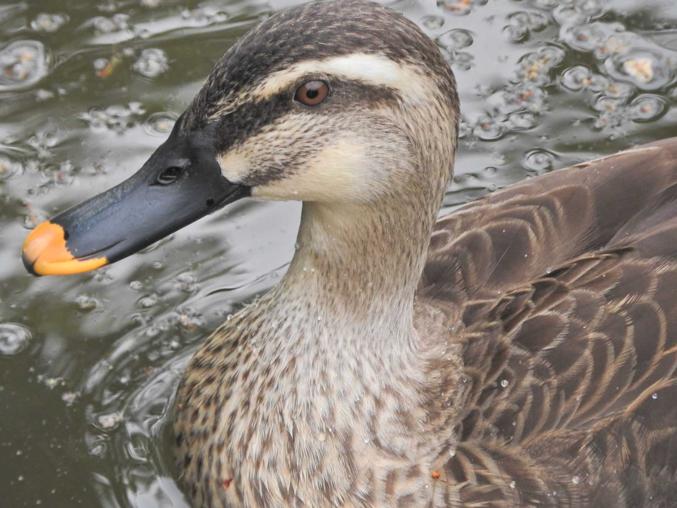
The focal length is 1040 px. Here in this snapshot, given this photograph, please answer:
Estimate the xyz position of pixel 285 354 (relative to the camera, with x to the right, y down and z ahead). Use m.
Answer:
(-0.17, 0.32, 3.31)

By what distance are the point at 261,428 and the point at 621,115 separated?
8.70 feet

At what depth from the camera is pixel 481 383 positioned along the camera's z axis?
322 cm

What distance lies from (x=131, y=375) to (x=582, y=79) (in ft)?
8.72

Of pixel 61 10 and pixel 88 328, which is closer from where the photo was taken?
pixel 88 328

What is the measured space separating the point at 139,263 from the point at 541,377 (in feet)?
6.63

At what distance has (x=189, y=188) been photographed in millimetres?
2861

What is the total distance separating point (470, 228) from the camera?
364 centimetres

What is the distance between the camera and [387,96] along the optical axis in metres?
2.72

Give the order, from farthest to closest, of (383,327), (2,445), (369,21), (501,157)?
(501,157) → (2,445) → (383,327) → (369,21)

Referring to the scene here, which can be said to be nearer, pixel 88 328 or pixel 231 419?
pixel 231 419

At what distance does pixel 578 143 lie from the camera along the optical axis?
495cm

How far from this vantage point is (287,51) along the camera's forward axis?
104 inches

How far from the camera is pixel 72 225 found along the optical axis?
9.30 feet

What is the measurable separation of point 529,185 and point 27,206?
88.7 inches

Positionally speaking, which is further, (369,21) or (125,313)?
(125,313)

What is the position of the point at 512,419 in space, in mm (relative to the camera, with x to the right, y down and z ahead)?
(525, 502, 3130)

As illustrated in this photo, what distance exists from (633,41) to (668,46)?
0.18 metres

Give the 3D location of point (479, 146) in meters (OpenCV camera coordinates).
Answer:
(0.67, -0.51, 4.95)

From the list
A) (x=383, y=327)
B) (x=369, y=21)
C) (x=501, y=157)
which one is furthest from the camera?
(x=501, y=157)

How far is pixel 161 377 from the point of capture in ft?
13.4

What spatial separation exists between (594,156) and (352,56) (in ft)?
8.26

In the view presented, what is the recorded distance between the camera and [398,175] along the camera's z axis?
2.85 metres
